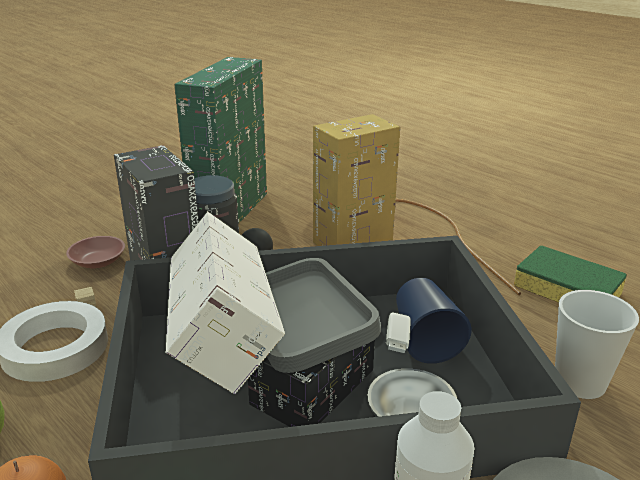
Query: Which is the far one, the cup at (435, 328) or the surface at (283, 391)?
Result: The cup at (435, 328).
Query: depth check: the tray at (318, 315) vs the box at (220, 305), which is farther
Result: The tray.
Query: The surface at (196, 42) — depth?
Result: Approx. 213.4 centimetres.
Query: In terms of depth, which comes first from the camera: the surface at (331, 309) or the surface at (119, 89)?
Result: The surface at (331, 309).
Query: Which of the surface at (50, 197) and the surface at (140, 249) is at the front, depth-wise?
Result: The surface at (140, 249).
